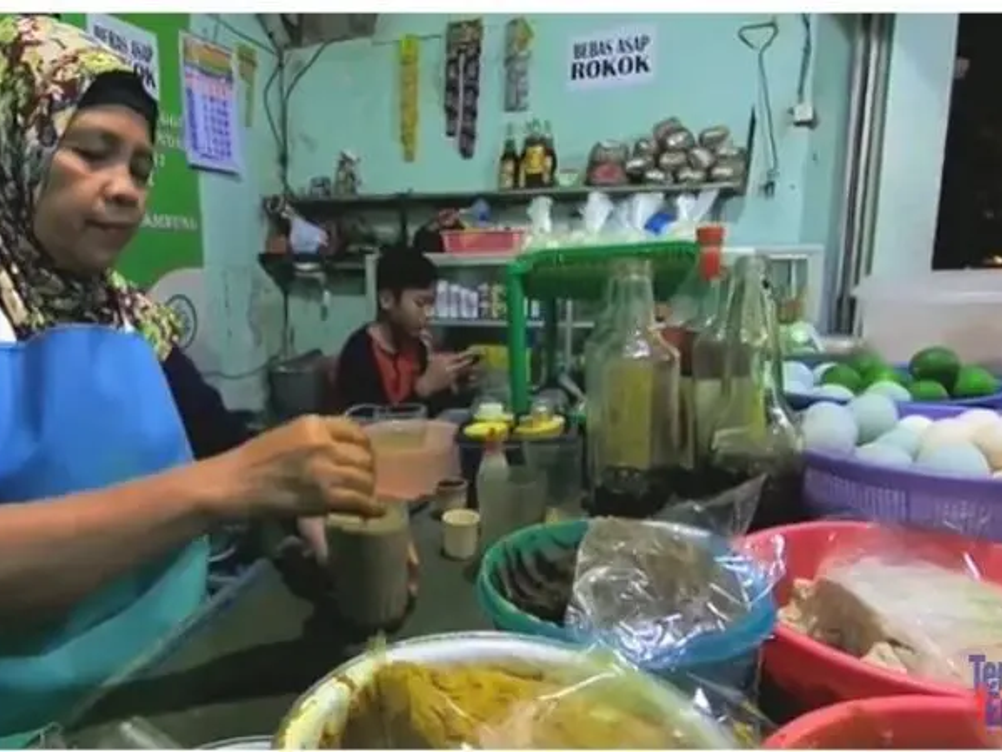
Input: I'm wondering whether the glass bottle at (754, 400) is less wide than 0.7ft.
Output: Yes
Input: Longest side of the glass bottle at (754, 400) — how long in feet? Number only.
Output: 1.1
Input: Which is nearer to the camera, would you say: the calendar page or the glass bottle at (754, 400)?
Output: glass bottle
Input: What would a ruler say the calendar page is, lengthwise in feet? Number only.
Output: 1.6
